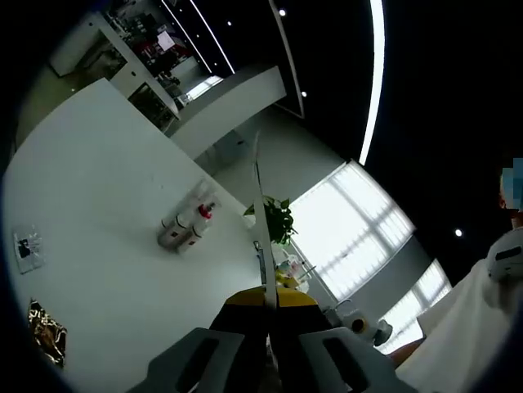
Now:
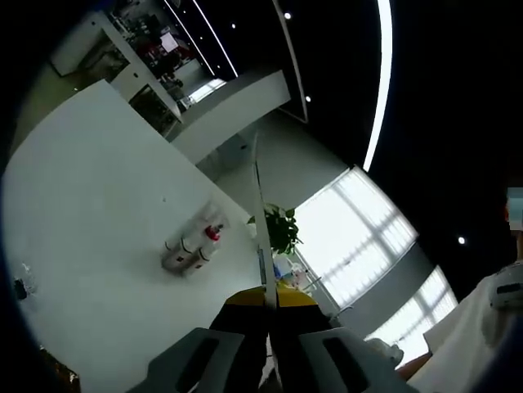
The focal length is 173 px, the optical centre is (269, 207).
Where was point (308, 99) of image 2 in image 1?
[304, 94]
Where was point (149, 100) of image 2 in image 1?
[147, 98]
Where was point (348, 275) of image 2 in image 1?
[345, 268]
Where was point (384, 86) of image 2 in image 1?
[377, 84]
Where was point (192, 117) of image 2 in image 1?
[189, 114]
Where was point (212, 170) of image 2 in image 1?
[209, 165]
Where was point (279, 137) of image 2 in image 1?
[275, 133]
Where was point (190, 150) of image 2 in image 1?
[188, 145]
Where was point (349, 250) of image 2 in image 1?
[346, 243]
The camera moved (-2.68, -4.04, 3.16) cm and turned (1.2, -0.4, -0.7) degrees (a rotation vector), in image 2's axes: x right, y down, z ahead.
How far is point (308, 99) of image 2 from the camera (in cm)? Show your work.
Match in image 1: (304, 94)
Lens distortion: too large to triangulate
Depth ~ 247.5 cm
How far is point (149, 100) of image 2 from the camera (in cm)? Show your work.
Match in image 1: (147, 98)
Lens distortion: too large to triangulate
Depth ~ 254.8 cm
